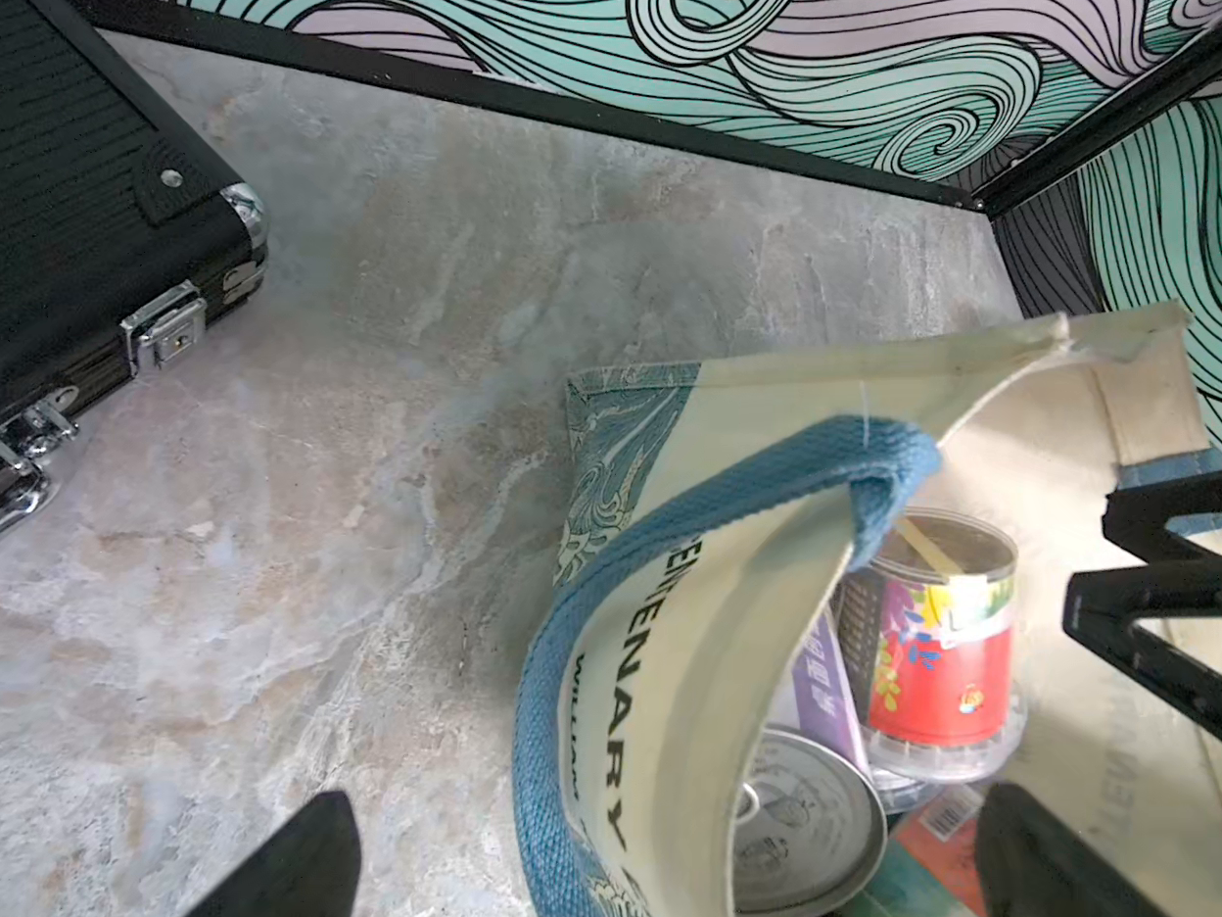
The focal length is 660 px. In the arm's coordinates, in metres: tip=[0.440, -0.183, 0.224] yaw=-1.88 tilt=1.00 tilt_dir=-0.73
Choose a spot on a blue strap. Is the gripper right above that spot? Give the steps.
Blue strap: at (877, 457)
Going straight down, the gripper lands at: (380, 763)
Gap right in the picture ≈ 0.048 m
Gap up in the picture ≈ 0.059 m
Picture right, in the arm's axes = (cos(yaw), sin(yaw)) = (cos(-1.88), sin(-1.88)) = (-0.304, -0.953)
Picture up, in the arm's axes = (-sin(yaw), cos(yaw)) = (0.953, -0.304)
Move = gap right * picture right + gap up * picture up = 0.048 * (-0.304, -0.953) + 0.059 * (0.953, -0.304) = (0.042, -0.064) m
New position = tip + move = (0.440, -0.183) + (0.042, -0.064) = (0.482, -0.247) m
Distance to move = sqrt(0.042^2 + (-0.064)^2) = 0.077 m
Lined up (within 0.02 m)? 0.077 >= 0.02, so no
